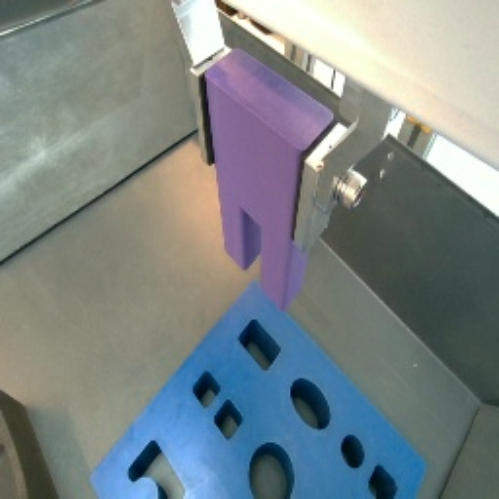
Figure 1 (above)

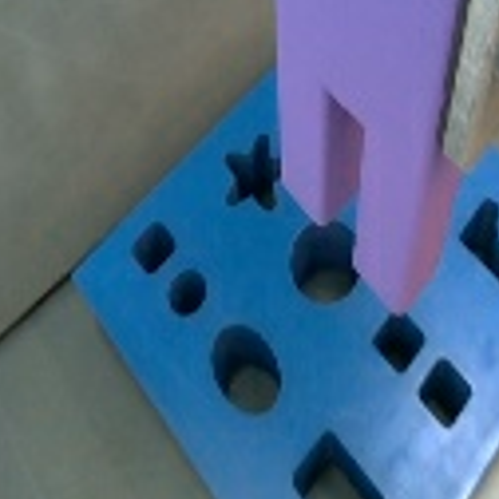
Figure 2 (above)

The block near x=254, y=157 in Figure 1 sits 12.9 centimeters from the camera.
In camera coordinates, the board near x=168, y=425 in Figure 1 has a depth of 29.8 centimeters.
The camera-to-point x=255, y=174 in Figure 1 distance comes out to 13.4 centimeters.
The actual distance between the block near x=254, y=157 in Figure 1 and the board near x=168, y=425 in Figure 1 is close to 24.6 centimeters.
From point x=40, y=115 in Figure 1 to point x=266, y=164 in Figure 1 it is 45.9 centimeters.
